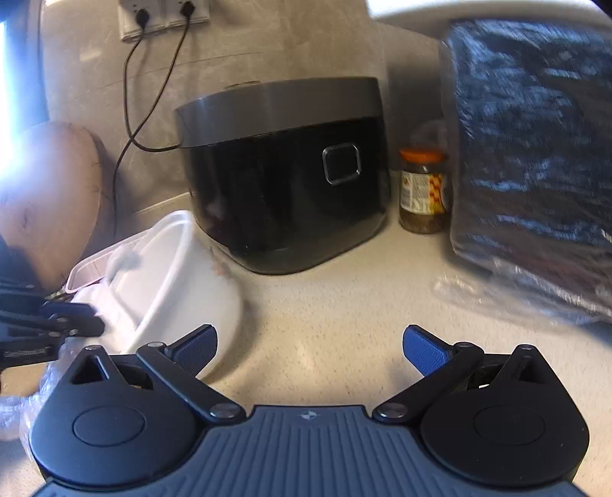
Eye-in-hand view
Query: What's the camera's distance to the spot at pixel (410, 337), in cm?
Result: about 12.6 centimeters
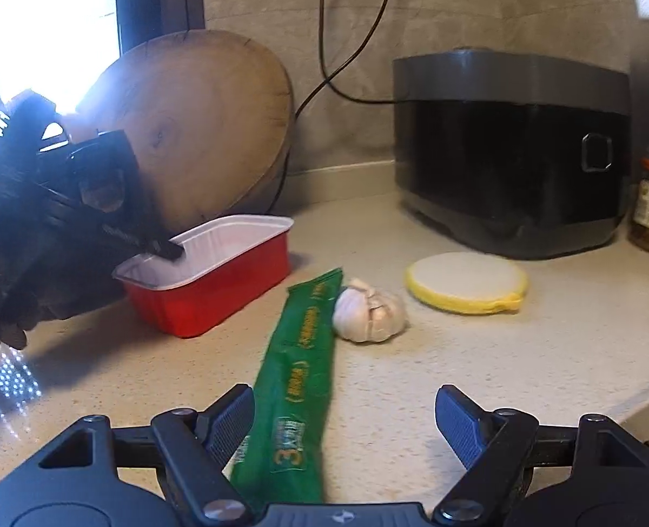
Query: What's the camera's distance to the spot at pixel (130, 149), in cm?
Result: about 42.9 centimeters
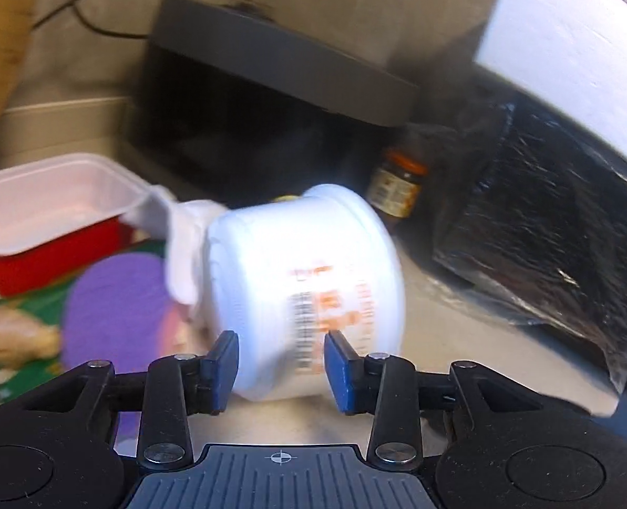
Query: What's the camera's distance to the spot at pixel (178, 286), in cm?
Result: about 20.5 centimeters
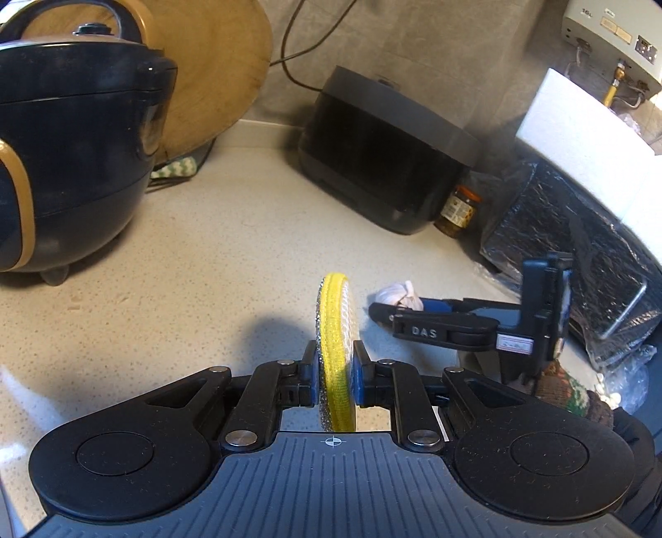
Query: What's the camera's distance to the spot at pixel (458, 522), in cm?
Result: about 3.7 centimeters
